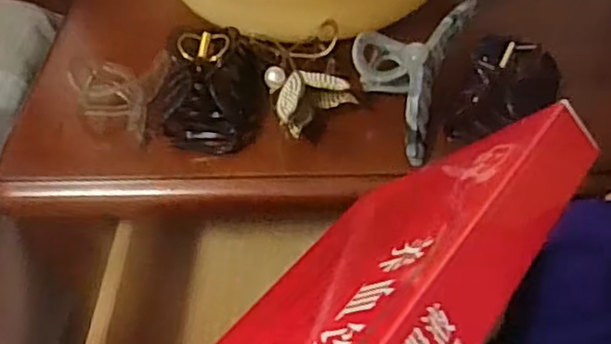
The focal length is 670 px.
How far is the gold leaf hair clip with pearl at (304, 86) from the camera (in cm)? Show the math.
Endpoints: (268, 39), (299, 139)
True size ~ 7.2 cm
Apparent size = sqrt((299 - 268)**2 + (139 - 39)**2) = 105 px
Distance from the camera = focal length * true size / apparent size = 670 * 7.2 / 105 = 45.9 cm
